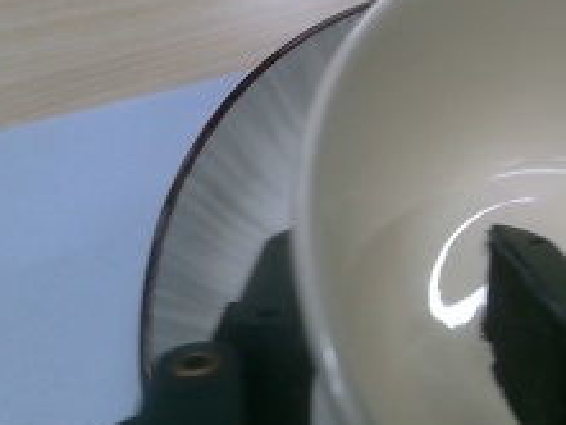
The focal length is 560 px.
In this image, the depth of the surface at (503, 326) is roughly 83 mm.
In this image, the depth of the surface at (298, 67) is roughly 136 mm.
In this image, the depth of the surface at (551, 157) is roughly 117 mm.
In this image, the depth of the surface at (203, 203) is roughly 122 mm.
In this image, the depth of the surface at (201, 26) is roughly 212 mm.
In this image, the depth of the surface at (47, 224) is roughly 151 mm.
